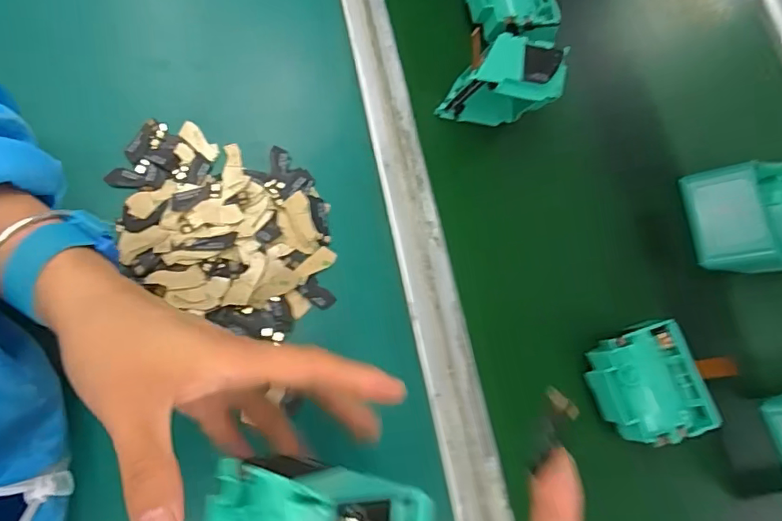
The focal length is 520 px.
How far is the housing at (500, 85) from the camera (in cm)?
40.1
